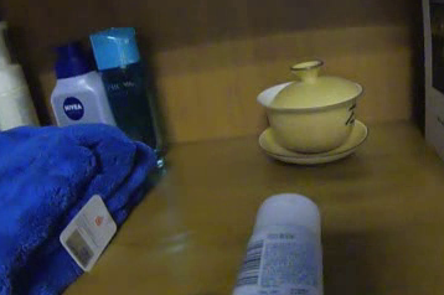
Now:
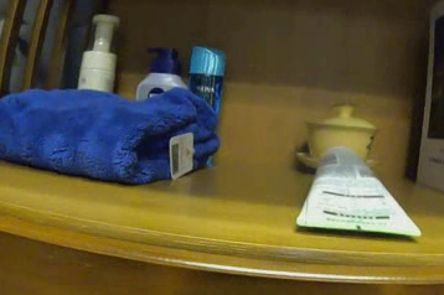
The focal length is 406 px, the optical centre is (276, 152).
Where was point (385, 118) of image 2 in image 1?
[371, 54]
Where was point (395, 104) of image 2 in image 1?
[382, 33]
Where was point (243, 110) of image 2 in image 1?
[188, 83]
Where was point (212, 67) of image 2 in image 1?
[124, 56]
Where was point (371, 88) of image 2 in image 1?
[346, 17]
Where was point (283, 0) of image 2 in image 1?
out of view
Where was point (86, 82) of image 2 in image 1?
out of view
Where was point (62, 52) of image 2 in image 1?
out of view
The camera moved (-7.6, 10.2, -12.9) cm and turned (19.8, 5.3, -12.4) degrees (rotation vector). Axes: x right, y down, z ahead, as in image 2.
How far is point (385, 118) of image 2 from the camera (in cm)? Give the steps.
In image 1: (371, 54)
Lens distortion: too large to triangulate
Depth by eye ≈ 54.2 cm
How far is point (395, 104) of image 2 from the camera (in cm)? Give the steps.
In image 1: (382, 33)
Lens distortion: too large to triangulate
Depth by eye ≈ 54.0 cm
